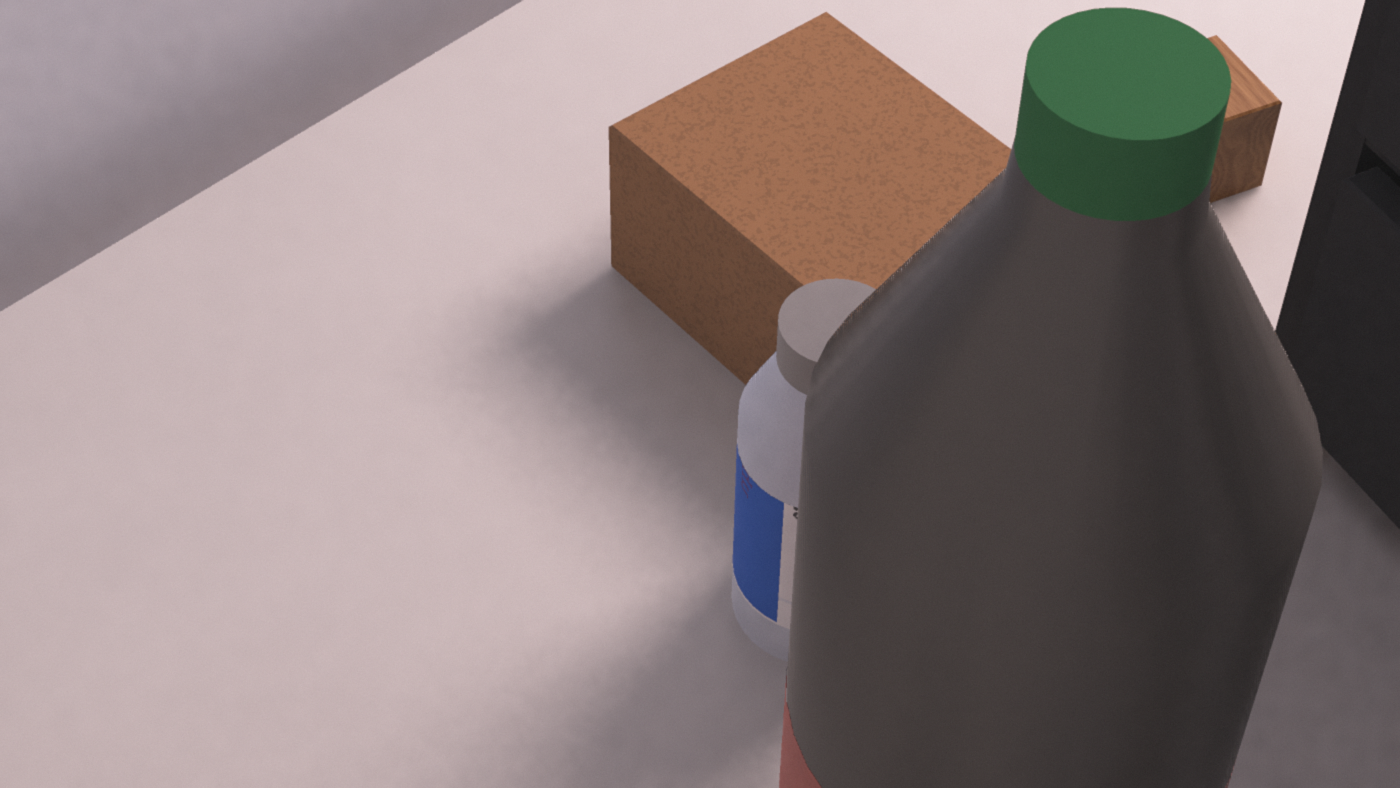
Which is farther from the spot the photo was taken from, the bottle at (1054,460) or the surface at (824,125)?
The surface at (824,125)

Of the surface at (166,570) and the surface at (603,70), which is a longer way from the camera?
The surface at (603,70)

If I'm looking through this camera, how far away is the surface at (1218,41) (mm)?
About 788 millimetres

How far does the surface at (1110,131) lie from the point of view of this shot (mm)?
About 345 millimetres

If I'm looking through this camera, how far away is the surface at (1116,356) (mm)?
About 367 millimetres

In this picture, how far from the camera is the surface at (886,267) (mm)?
About 683 millimetres

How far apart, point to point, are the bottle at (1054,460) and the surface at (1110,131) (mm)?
About 56 millimetres

